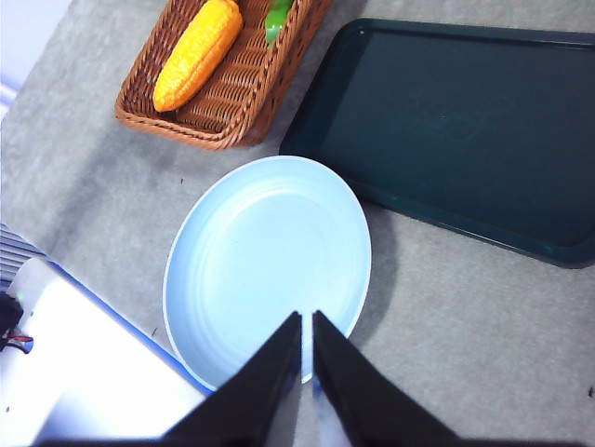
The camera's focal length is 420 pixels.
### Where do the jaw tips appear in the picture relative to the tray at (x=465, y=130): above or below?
below

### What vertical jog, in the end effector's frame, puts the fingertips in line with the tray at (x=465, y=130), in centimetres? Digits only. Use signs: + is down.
-2.2

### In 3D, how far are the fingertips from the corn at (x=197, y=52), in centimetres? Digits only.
38.8

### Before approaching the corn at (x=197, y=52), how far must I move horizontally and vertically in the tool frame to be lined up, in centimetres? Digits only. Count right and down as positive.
(-11.1, -7.8)

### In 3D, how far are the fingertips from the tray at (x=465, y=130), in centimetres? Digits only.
24.3

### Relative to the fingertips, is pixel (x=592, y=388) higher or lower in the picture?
lower

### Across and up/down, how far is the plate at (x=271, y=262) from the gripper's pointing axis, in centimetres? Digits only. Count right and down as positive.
(-3.0, 9.3)

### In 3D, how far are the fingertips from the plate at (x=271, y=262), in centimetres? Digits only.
24.4

